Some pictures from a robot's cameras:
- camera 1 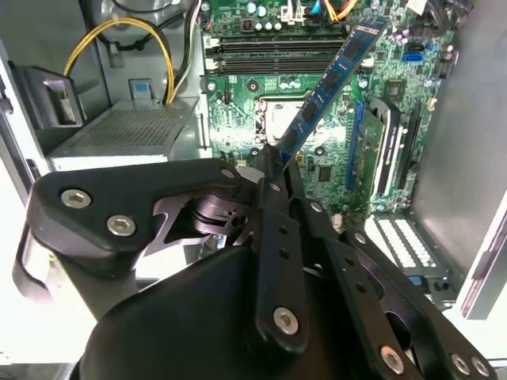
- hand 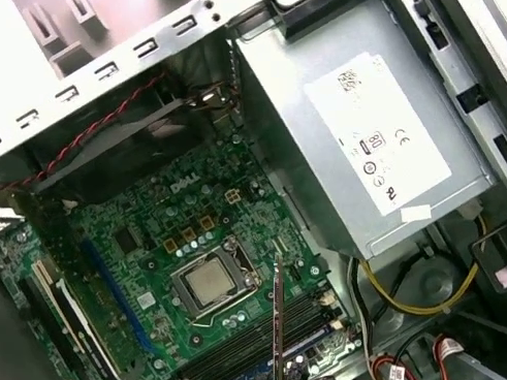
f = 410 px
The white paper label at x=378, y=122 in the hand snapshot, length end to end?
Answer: 7.8 centimeters
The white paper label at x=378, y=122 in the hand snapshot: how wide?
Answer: 4.3 centimeters
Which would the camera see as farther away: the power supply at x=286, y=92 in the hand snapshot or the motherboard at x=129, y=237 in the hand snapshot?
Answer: the motherboard
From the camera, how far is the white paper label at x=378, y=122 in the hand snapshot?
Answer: 21.1 centimeters
